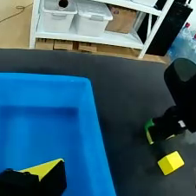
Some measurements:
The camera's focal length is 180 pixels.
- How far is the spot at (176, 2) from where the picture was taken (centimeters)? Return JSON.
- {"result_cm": 147.1}
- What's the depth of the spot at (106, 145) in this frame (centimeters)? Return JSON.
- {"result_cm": 31.1}
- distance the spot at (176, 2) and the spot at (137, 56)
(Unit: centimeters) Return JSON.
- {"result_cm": 70.1}
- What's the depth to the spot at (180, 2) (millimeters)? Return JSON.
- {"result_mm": 1510}
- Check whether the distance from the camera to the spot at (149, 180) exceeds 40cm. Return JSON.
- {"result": false}
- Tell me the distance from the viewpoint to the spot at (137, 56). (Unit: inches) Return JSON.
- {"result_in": 74.3}
